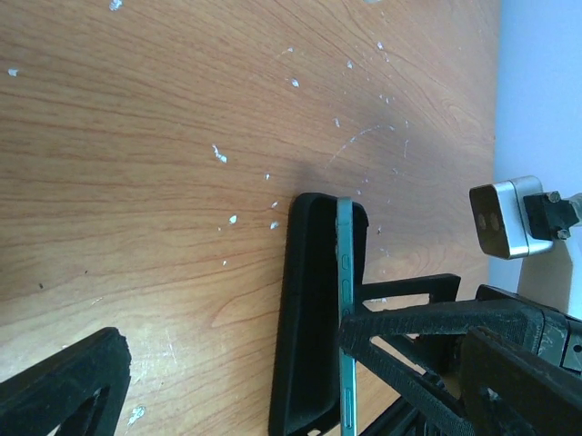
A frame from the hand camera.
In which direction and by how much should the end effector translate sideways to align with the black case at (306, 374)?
right 0.009 m

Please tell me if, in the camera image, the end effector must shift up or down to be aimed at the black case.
down

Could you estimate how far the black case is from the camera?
0.214 m

